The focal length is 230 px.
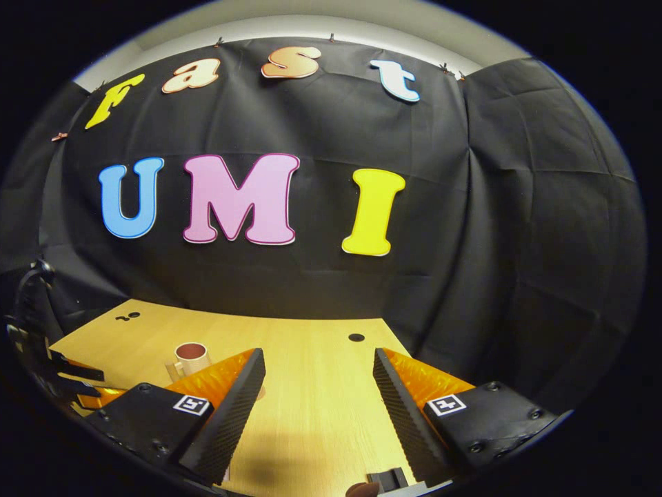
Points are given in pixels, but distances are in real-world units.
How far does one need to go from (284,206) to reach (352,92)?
50.9cm

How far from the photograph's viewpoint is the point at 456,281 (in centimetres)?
71.2

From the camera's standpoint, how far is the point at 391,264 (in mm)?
758

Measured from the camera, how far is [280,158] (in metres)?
0.59

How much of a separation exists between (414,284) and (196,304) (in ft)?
2.72

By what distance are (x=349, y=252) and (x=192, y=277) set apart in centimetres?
54.8

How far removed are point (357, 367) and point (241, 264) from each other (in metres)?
0.49

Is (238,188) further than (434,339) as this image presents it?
No

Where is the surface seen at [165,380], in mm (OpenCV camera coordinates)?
(-364, 338, 305)

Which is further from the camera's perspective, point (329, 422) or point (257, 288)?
point (257, 288)

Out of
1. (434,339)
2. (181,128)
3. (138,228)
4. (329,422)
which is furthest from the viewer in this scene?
(434,339)

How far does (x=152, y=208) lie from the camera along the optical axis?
54.1 cm

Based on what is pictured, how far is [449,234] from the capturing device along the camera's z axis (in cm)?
77.0

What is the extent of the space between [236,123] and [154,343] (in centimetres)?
78.0

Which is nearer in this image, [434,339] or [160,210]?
[160,210]

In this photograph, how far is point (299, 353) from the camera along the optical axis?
1.789 feet

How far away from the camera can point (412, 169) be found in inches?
26.85

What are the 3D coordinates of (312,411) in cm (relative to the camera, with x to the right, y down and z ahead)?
(-2.9, 36.8, 33.1)

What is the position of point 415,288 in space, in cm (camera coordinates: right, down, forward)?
(32.7, 17.2, 79.9)

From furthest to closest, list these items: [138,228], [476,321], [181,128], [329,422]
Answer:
[476,321] → [138,228] → [181,128] → [329,422]

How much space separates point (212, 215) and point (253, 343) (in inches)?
18.07

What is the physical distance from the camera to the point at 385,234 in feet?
2.36

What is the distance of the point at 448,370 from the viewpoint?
0.67 m
